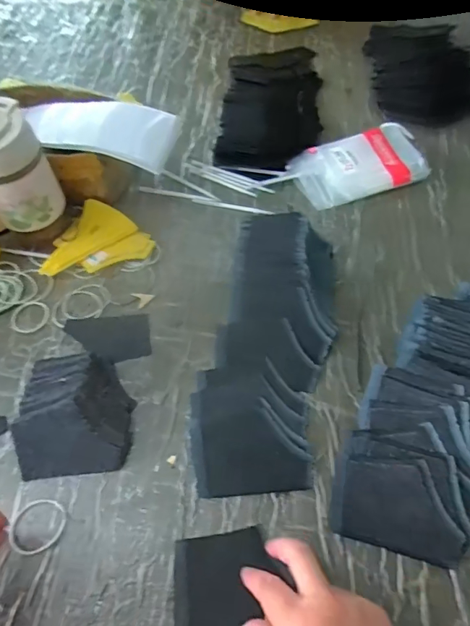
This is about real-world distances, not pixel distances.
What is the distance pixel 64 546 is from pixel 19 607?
50mm

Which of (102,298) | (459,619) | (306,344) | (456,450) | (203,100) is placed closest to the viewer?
(459,619)

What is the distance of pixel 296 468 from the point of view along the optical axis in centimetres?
41.2

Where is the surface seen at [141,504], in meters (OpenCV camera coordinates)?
(-0.082, 0.169, 0.404)

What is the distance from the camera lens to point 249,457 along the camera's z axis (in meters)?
0.42

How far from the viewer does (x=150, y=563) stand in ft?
1.24

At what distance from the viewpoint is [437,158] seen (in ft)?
2.07

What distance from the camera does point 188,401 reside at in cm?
45.7

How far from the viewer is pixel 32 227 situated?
0.55 meters

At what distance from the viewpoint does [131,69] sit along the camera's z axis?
2.629ft

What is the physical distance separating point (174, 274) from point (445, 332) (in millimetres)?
300

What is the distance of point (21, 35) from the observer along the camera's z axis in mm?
876

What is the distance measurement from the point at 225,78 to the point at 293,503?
672 millimetres

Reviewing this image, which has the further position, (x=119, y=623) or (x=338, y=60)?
(x=338, y=60)

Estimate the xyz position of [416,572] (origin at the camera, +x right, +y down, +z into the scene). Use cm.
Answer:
(14.4, 20.5, 36.3)

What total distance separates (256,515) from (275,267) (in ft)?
0.79

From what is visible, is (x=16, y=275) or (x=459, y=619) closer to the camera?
(x=459, y=619)

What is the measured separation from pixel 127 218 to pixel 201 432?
30.6 centimetres

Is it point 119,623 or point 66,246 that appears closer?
point 119,623

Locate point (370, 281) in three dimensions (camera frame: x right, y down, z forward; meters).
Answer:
(0.157, -0.036, 0.532)

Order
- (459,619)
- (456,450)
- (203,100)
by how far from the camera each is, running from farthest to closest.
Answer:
1. (203,100)
2. (456,450)
3. (459,619)

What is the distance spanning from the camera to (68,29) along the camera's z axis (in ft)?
2.89

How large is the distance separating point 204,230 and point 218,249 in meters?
0.04
